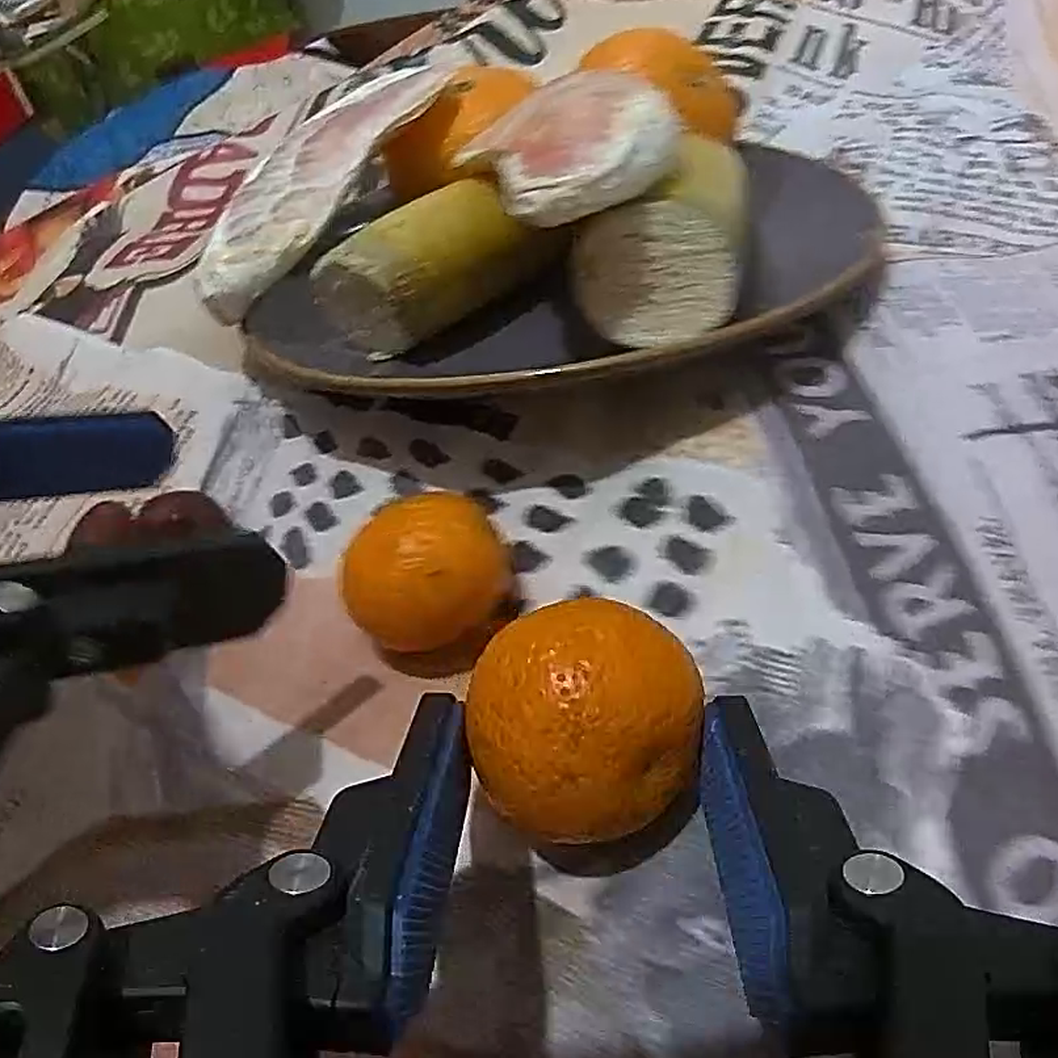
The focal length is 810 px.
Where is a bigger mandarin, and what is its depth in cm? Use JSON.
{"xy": [582, 700], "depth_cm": 10.4}
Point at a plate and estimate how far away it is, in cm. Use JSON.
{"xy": [814, 226], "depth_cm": 21.3}
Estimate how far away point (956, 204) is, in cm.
24.2
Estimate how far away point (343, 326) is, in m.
0.208
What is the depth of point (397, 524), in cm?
15.3
